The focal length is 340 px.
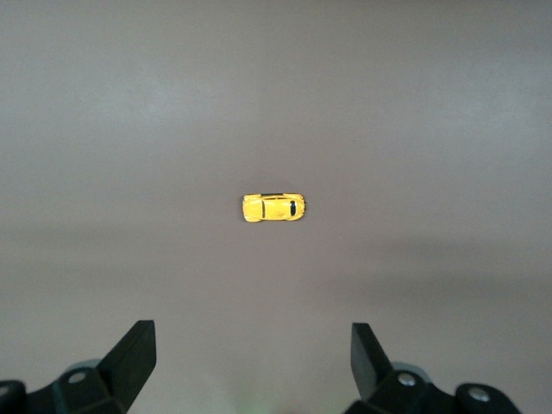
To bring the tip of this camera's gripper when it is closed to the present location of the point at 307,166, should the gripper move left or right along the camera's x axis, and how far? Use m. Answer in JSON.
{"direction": "right", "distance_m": 0.061}

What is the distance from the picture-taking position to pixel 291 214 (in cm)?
56.3

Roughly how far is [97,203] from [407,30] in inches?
24.10

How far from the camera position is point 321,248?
0.60 metres

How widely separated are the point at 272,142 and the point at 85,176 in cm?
34.3

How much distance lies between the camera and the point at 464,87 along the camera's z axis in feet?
1.78

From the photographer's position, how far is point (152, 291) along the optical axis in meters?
0.63

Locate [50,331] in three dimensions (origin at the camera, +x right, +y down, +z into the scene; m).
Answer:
(-0.451, 0.244, 0.654)

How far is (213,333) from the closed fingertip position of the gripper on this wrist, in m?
0.52

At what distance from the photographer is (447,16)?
0.53m

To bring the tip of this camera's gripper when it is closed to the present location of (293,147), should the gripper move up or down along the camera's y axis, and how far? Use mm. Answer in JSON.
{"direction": "up", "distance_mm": 163}

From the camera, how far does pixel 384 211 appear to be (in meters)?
0.58

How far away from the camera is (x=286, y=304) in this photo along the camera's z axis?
621 mm

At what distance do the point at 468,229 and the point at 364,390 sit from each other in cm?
54.5

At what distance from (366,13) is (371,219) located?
0.34 meters

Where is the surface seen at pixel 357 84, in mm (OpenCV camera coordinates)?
(131, -206, 552)

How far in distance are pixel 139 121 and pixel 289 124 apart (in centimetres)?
26.1

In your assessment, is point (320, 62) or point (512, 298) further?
point (512, 298)

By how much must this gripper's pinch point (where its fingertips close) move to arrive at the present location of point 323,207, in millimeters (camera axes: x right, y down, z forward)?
(91, -61, 425)

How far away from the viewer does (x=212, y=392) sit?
2.161 ft

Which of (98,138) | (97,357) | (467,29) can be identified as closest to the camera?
(467,29)

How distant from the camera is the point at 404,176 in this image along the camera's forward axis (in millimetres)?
572

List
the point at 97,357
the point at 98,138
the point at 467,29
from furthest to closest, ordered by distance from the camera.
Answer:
the point at 97,357
the point at 98,138
the point at 467,29

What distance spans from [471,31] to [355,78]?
0.641 ft

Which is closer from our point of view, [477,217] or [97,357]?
[477,217]

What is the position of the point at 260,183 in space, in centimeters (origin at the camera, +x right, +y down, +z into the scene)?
(-3.0, -4.4, 58.7)

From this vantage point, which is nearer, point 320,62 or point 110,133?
point 320,62
